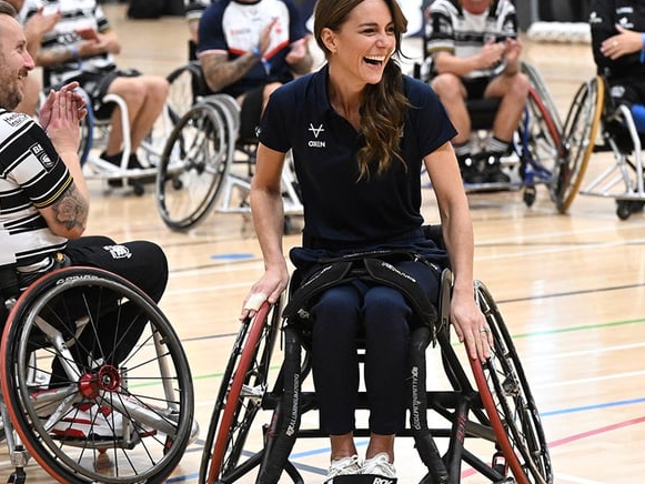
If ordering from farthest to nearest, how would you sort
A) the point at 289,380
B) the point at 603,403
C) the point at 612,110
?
the point at 612,110 → the point at 603,403 → the point at 289,380

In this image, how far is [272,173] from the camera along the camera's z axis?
7.10 m

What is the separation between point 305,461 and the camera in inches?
306

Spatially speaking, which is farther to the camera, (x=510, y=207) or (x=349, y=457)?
(x=510, y=207)

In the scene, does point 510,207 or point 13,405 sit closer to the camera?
point 13,405

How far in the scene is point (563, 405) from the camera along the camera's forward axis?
8666mm

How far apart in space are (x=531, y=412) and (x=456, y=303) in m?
0.39

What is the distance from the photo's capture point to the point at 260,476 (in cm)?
639

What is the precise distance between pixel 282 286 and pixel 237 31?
8707 millimetres

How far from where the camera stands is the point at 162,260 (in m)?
7.79

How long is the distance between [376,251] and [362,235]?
0.08 metres

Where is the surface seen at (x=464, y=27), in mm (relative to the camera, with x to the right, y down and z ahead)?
(728, -1101, 16037)

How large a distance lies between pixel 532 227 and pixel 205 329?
173 inches

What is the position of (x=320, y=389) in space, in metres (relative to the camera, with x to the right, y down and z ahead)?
(0.00, 0.30, 6.46)

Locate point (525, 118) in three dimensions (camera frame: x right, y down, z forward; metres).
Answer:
(1.08, -0.66, 16.57)

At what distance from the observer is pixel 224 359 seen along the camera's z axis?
33.0 ft

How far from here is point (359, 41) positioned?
22.2ft

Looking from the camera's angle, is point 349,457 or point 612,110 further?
point 612,110

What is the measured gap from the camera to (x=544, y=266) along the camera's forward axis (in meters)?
13.1

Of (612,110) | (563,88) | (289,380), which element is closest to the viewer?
(289,380)

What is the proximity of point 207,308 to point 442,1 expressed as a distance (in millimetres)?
4614

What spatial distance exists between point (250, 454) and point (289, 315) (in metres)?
1.34

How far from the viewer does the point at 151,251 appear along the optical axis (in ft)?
25.4
